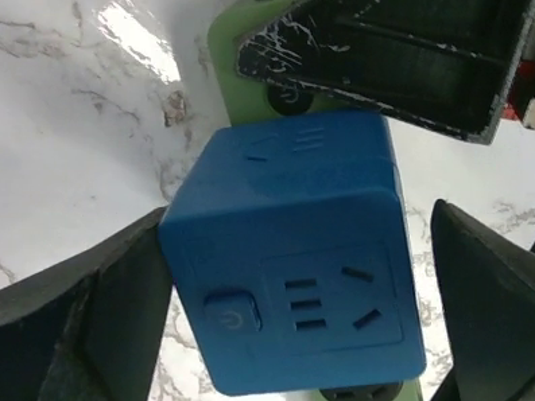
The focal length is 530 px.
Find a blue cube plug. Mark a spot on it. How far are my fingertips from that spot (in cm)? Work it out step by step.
Where the fingertips would meet: pixel (303, 215), depth ≈ 14.9 cm
Blue cube plug: pixel (295, 256), depth ≈ 12.0 cm
Ahead = object depth − fingertip depth = 12.0 − 14.9 = -2.9 cm
Right of the fingertips ≈ -0.1 cm
Down from the fingertips ≈ 0.6 cm
Distance = √(ahead² + right² + down²) = √((-2.9)² + (-0.1)² + 0.6²) = 3.0 cm
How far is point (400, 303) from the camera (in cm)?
12.4
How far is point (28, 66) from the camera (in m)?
0.166
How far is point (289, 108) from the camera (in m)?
0.173
